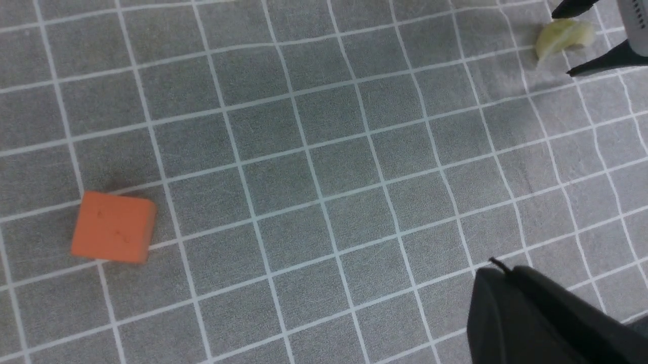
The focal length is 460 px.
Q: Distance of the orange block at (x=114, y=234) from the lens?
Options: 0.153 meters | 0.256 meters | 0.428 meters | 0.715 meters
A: 0.256 meters
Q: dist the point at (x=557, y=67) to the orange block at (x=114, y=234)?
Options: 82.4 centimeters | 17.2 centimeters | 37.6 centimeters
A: 37.6 centimeters
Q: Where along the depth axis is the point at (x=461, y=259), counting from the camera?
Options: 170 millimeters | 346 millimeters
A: 346 millimeters
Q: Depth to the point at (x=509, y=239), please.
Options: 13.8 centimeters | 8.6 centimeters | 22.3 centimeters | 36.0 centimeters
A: 36.0 centimeters
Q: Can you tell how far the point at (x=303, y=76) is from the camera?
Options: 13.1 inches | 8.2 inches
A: 13.1 inches
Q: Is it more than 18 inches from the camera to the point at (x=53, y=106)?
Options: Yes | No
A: No
